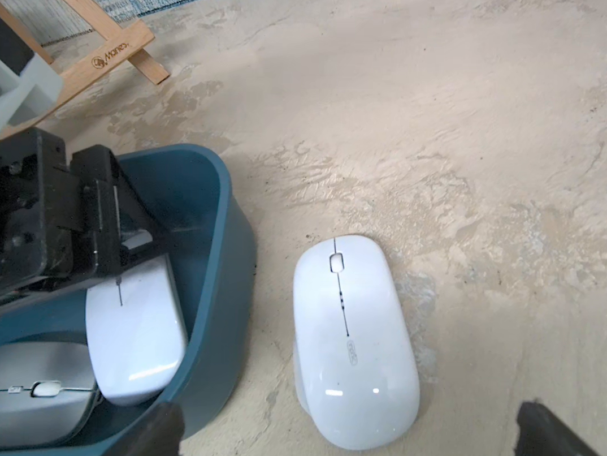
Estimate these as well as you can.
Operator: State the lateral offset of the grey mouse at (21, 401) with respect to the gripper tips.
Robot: left by 193 mm
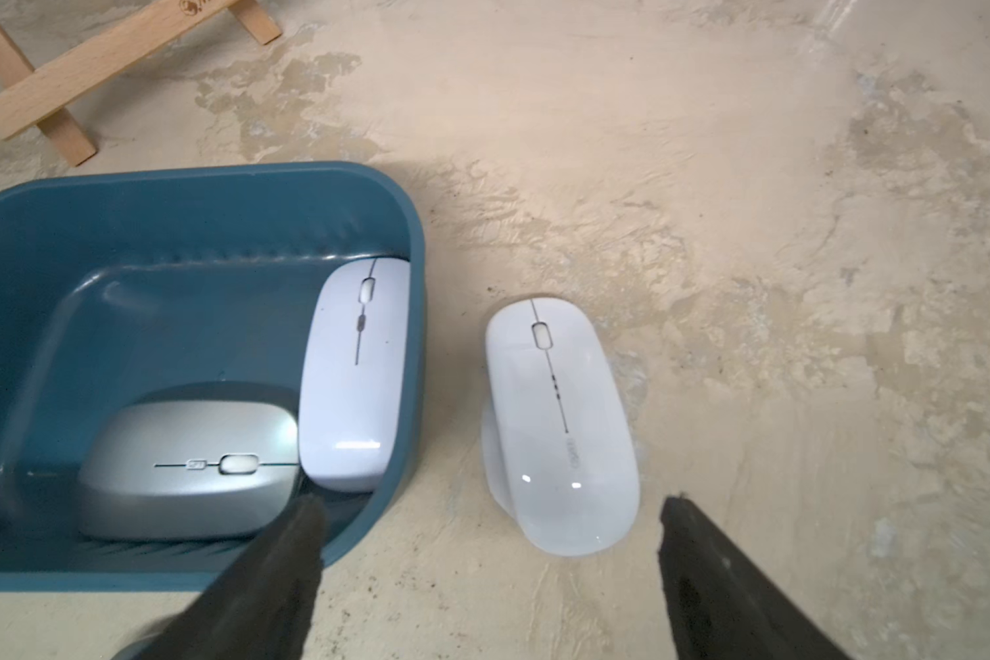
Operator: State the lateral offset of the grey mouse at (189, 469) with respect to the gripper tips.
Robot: left by 137 mm
